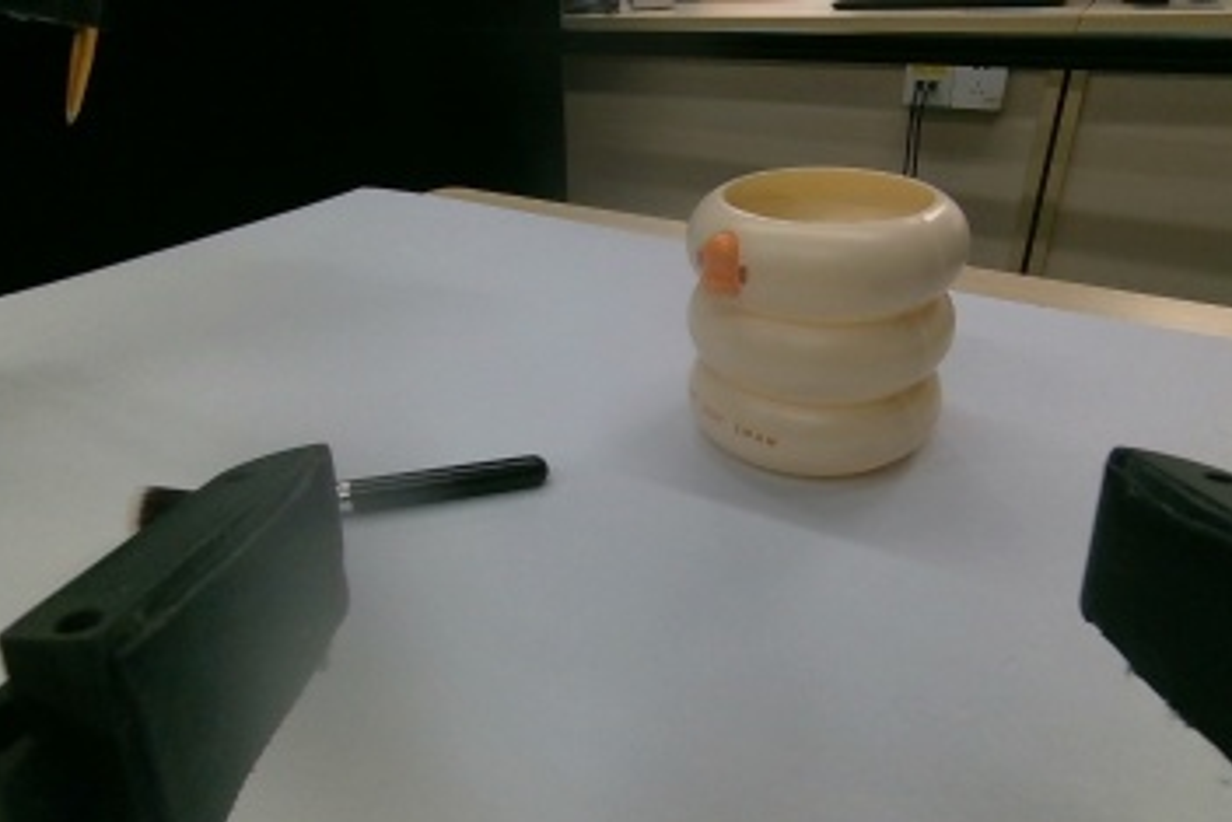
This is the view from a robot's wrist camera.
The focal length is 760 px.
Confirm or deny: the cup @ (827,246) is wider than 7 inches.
No.
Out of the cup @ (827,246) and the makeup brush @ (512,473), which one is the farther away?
The makeup brush.
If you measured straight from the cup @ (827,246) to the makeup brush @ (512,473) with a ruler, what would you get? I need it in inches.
Approximately 5.6 inches.
